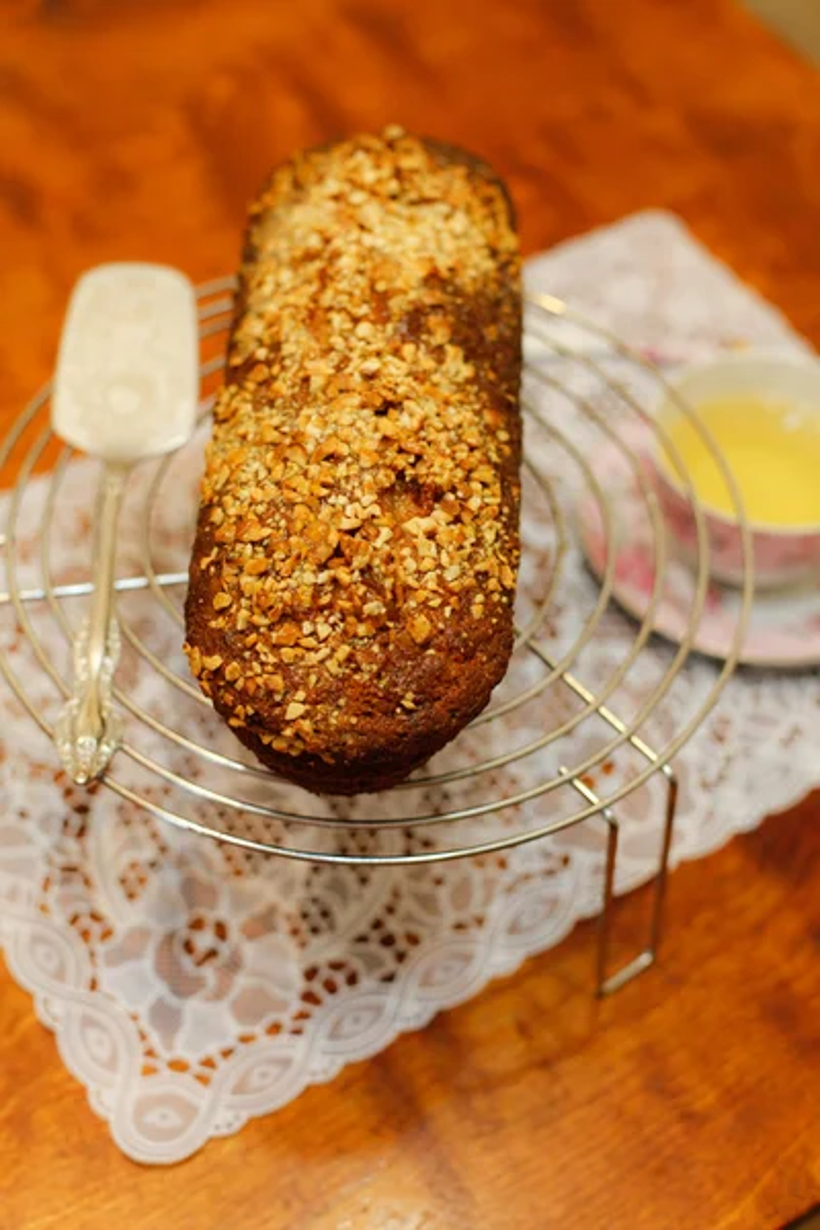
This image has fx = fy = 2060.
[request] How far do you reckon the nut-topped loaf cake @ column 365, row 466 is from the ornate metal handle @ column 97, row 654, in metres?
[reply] ~0.109 metres
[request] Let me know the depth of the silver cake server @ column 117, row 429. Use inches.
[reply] ~30.1 inches
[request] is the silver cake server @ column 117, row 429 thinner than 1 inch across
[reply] no
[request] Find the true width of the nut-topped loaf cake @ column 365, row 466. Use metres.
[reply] ~0.102 metres
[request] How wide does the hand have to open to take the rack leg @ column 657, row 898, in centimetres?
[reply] ~2.2 centimetres
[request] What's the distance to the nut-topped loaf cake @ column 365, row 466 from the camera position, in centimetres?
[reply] ~69.1 centimetres
